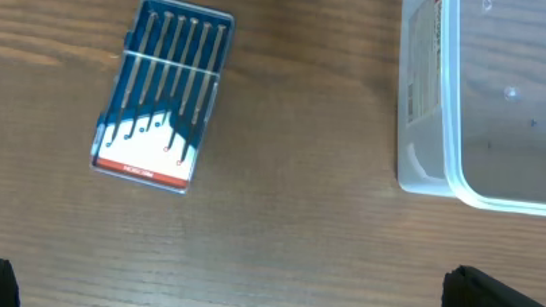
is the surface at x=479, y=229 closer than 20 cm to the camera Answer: no
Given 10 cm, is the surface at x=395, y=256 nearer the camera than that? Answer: no
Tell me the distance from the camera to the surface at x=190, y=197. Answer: around 30.3 cm
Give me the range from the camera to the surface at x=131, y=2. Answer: around 31.4 cm
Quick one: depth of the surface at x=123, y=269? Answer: around 29.1 cm
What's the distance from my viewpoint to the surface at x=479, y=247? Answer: around 32.3 cm
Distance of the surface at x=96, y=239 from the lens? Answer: around 29.1 cm
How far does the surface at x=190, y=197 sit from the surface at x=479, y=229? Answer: around 20.4 cm
